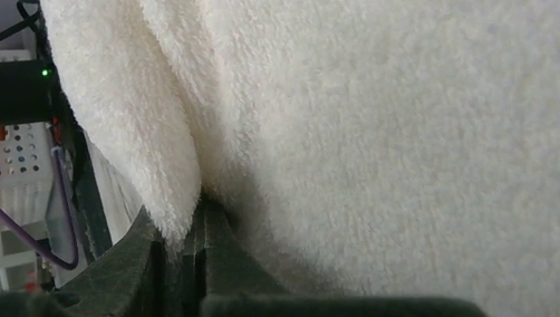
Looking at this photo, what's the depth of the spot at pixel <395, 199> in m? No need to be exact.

I'd estimate 0.10 m.

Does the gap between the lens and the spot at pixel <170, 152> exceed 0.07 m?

yes

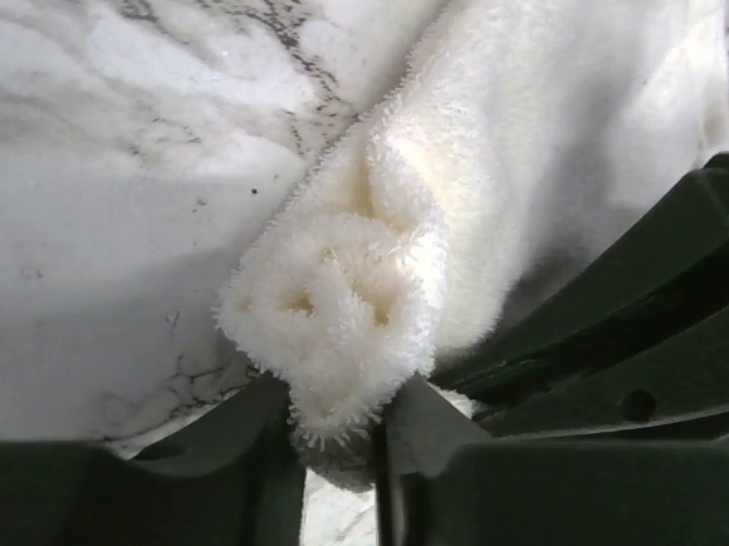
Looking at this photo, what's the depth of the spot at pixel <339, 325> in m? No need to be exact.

I'd estimate 0.11 m.

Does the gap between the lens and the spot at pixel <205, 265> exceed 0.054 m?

yes

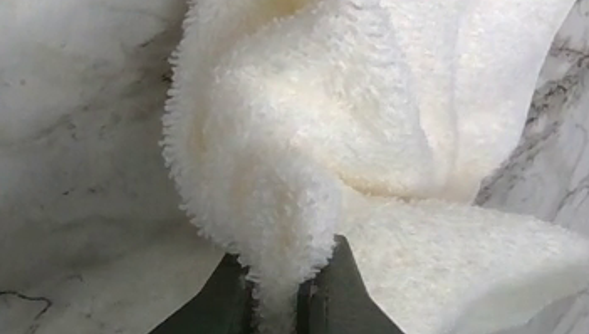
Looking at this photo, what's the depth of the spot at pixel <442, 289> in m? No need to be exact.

I'd estimate 0.17 m.

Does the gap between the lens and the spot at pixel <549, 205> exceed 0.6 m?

no

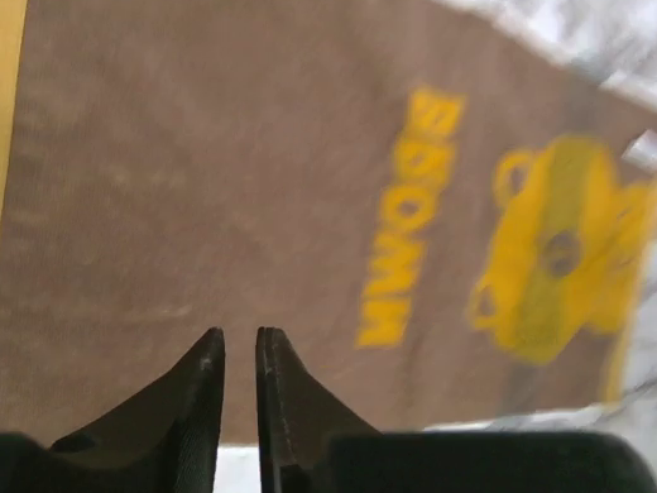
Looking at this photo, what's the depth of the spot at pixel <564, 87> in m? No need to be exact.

I'd estimate 0.38 m.

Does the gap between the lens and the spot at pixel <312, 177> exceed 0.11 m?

yes

